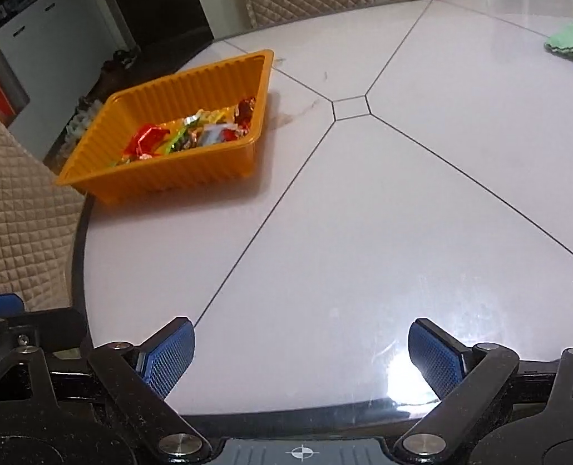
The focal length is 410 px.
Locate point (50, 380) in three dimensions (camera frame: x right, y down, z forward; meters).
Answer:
(-0.050, 0.031, 0.073)

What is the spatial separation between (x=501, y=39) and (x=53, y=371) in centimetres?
70.0

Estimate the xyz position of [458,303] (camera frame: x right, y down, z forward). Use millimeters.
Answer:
(137, 57, 308)

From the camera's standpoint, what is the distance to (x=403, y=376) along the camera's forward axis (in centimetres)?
28.5

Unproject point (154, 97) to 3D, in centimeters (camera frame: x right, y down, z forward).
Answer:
(-20.2, -20.4, 58.6)

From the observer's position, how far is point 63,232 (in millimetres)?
1028

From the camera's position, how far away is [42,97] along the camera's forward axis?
2128mm

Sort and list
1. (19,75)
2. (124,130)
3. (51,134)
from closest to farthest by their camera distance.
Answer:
(124,130)
(19,75)
(51,134)

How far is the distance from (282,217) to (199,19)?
3067 mm

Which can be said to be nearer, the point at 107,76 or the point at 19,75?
the point at 19,75

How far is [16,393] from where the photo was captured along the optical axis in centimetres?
7.4

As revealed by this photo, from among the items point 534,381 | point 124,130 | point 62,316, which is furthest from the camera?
point 124,130

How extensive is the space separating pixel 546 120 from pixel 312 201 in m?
0.296

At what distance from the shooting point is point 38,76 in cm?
208.9

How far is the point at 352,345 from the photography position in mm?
313

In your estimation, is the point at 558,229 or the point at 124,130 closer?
the point at 558,229

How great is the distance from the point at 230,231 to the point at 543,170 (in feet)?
1.095

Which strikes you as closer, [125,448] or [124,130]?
[125,448]

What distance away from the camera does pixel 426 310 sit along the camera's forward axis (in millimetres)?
313

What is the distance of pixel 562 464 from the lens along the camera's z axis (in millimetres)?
45

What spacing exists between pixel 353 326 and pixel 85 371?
26.2cm

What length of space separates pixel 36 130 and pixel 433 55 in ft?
7.565

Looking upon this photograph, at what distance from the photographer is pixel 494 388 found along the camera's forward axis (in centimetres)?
7.1
